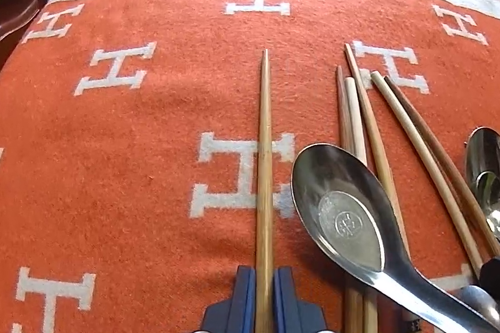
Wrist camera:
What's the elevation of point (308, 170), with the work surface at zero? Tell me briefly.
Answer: Relative to the work surface, the height of point (308, 170) is 0.016 m.
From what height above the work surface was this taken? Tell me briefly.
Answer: The lens's height over the work surface is 0.133 m.
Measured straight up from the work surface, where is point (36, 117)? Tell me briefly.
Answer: Measured up from the work surface, point (36, 117) is at 0.000 m.
